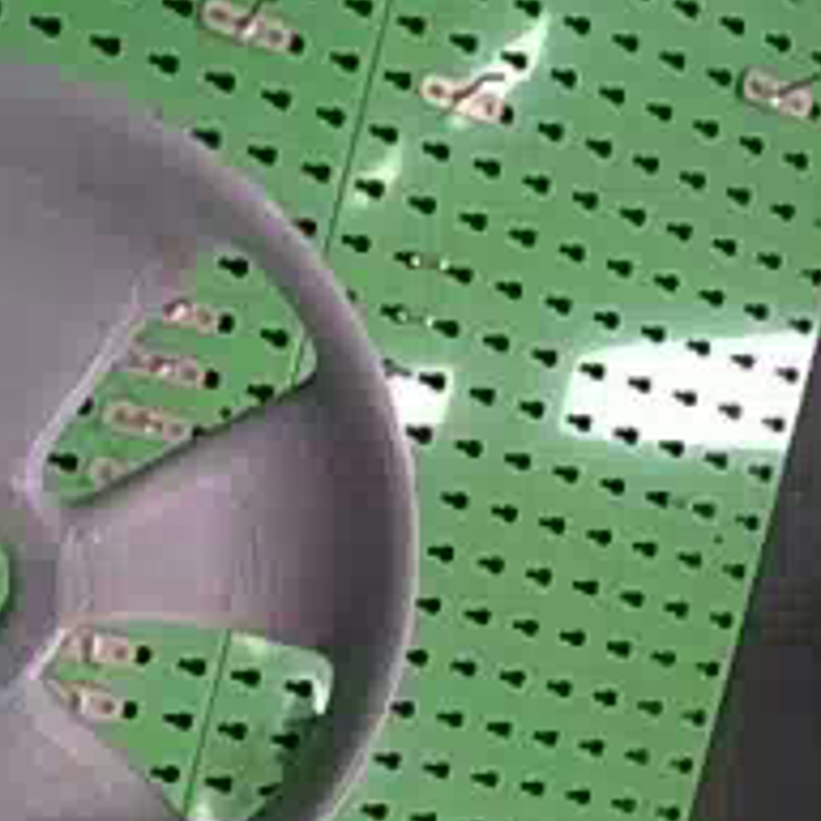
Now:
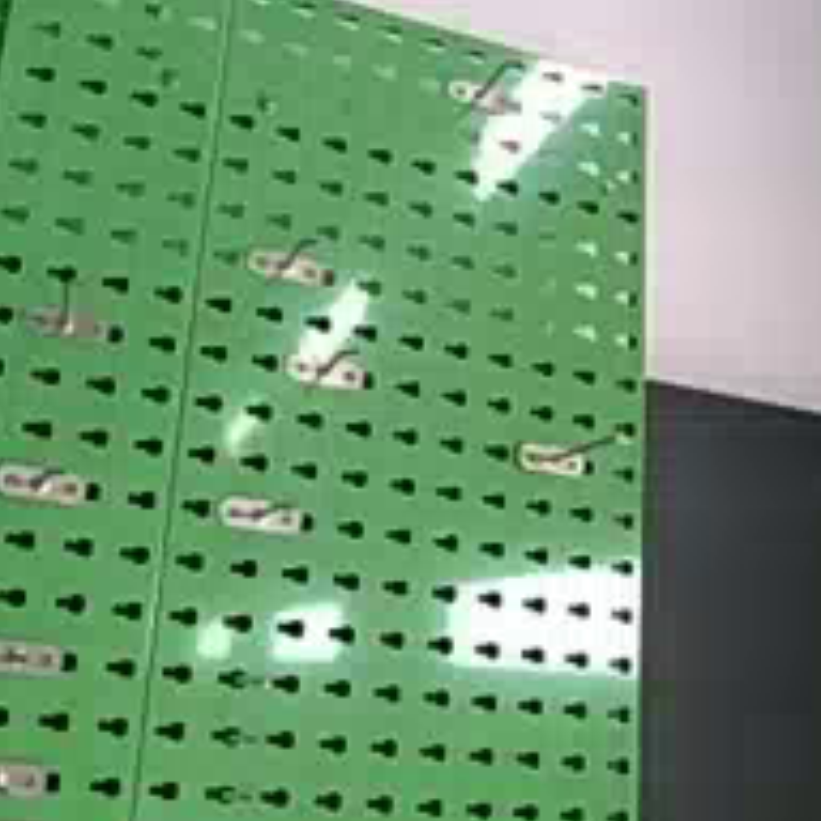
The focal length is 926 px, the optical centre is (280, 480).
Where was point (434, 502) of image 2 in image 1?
[641, 119]
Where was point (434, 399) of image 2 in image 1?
[662, 7]
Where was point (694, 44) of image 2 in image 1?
out of view
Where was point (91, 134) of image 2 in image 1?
out of view
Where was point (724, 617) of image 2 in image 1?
out of view
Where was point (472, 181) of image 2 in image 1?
out of view
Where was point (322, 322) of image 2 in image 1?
out of view
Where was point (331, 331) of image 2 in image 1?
out of view
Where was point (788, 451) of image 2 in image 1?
out of view
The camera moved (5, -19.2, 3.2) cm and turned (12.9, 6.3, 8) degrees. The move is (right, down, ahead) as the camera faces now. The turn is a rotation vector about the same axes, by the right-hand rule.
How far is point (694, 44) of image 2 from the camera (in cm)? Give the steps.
In image 1: out of view, so can't triangulate
Depth by eye ≈ 126.8 cm
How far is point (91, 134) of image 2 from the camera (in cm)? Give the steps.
In image 1: out of view, so can't triangulate
Depth by eye ≈ 89.4 cm
